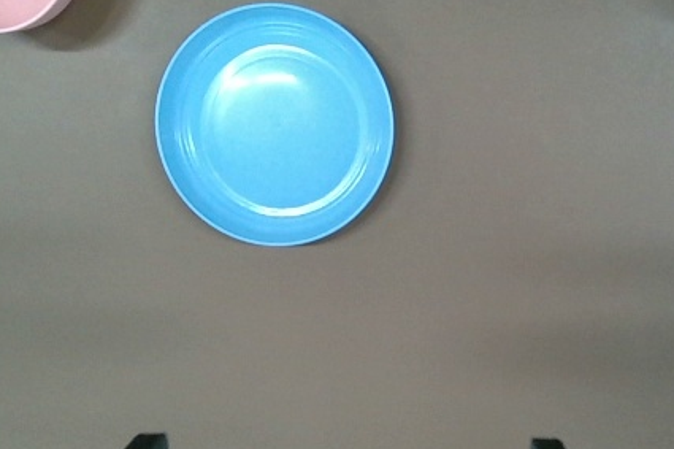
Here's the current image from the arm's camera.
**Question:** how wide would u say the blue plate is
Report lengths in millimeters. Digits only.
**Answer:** 198

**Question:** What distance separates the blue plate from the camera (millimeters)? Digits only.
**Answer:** 524

